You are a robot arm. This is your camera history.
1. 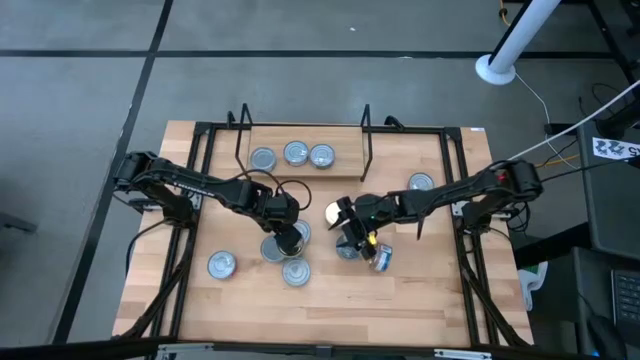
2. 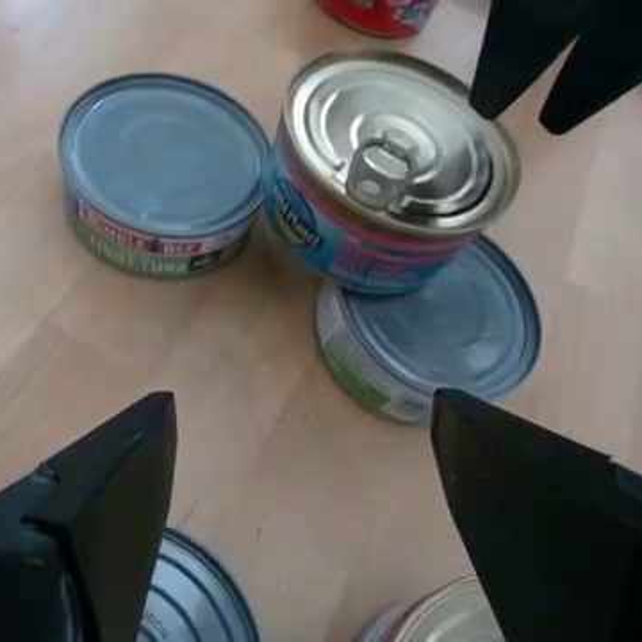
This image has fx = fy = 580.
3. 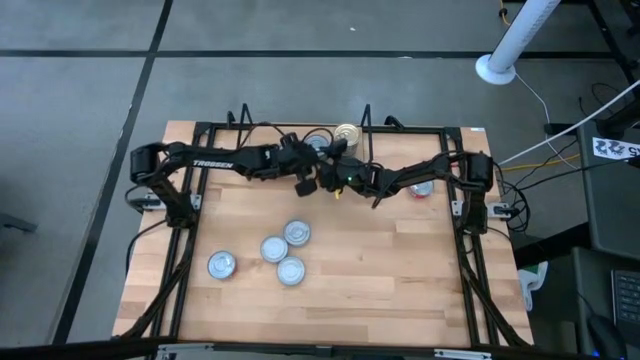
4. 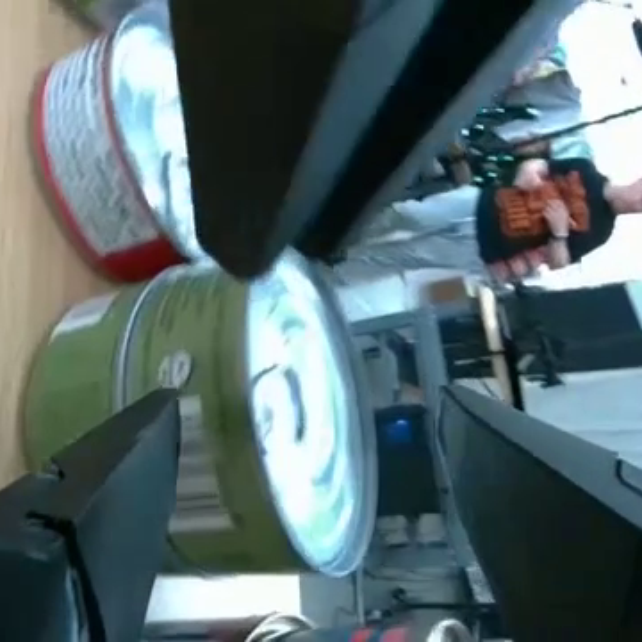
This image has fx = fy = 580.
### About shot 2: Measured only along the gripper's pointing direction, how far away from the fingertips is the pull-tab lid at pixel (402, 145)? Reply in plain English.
Looks like 110 mm.

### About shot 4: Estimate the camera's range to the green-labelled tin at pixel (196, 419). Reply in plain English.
Maybe 119 mm.

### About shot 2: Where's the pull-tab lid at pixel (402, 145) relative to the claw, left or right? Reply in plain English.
That's right.

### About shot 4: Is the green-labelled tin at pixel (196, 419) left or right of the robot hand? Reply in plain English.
For the green-labelled tin at pixel (196, 419), it's left.

